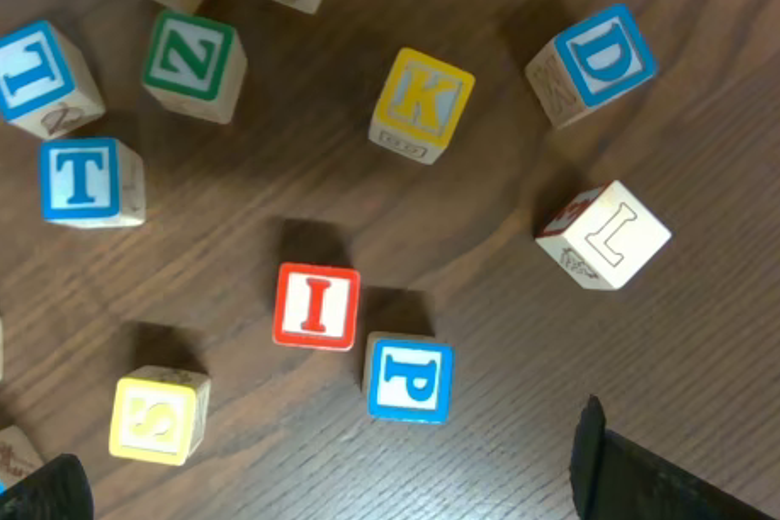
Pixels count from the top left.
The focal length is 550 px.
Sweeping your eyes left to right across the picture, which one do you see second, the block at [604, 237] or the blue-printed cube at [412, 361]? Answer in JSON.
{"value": "the block"}
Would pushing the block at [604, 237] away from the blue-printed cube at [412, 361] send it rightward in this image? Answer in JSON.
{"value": "yes"}
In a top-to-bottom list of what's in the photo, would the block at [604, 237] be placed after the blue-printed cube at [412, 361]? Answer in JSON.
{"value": "no"}
